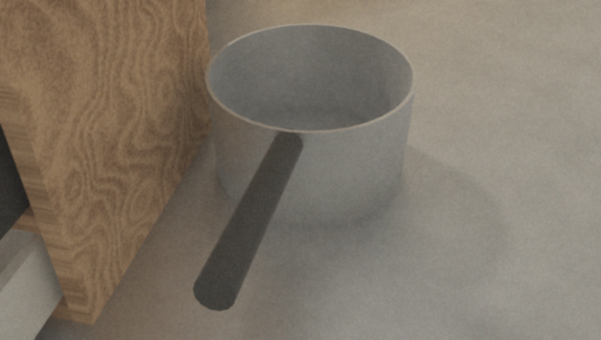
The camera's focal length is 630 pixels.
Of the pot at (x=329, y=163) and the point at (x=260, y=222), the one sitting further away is the pot at (x=329, y=163).
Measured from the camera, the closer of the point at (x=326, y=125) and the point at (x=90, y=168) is the point at (x=90, y=168).
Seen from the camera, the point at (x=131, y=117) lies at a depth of 44.2 cm.
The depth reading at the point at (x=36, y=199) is 36.2 cm.
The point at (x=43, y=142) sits 34.5 cm from the camera.
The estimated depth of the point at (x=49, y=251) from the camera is 39.1 cm.
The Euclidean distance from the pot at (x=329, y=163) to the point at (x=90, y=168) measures 16.7 cm.
